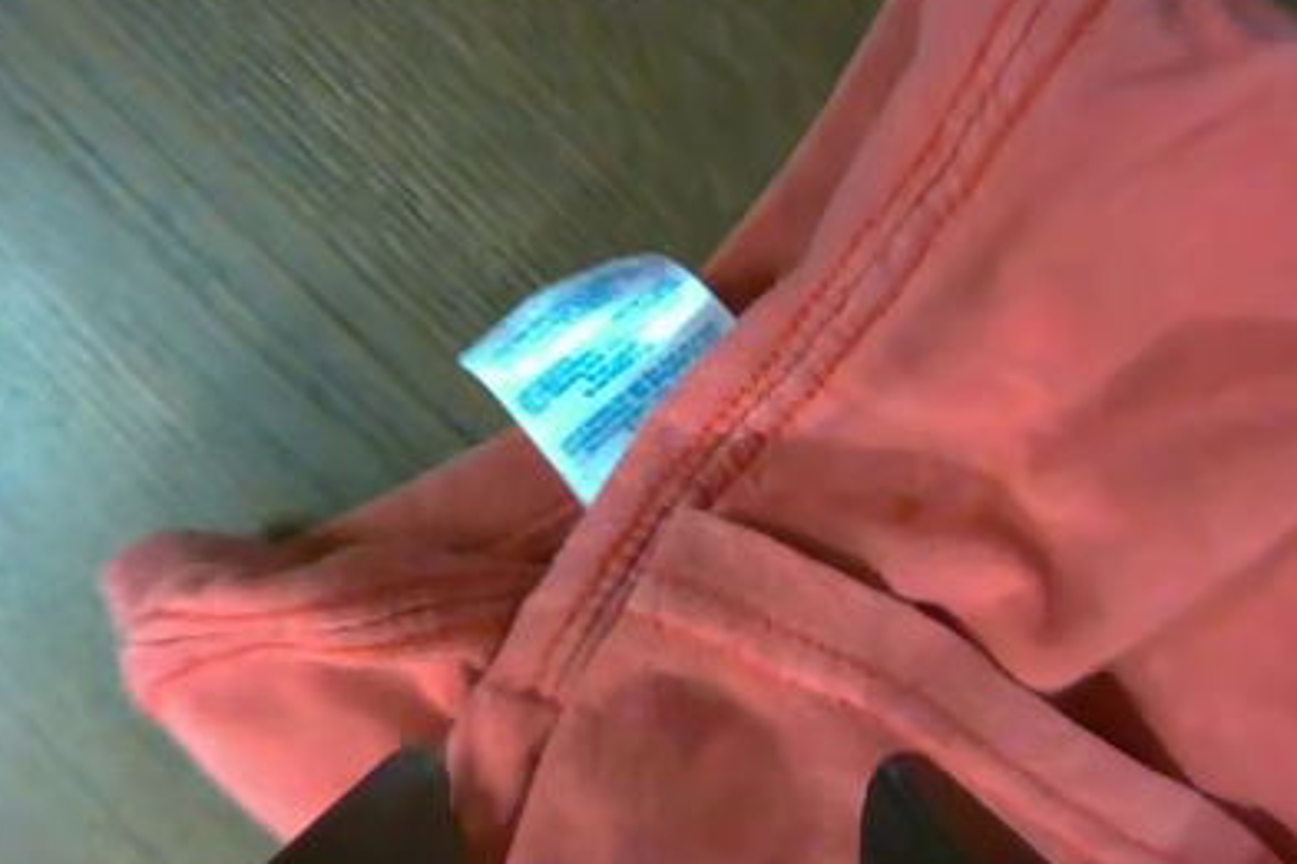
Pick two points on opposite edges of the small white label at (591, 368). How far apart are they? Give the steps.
Physical size: about 3.2 cm
Edges: (524, 428), (696, 278)
Size in pixels = sqrt((696 - 524)^2 + (428 - 278)^2) = 228 px
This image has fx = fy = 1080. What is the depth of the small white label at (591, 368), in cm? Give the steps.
Distance = focal length * physical size / size in pixels = 1080 * 3.2 / 228 = 15.2 cm
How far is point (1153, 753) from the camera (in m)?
0.136
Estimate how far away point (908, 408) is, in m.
0.130
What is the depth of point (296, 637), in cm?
13.5
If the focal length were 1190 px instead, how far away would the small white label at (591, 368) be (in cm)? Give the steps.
Distance = focal length * physical size / size in pixels = 1190 * 3.2 / 228 = 16.7 cm
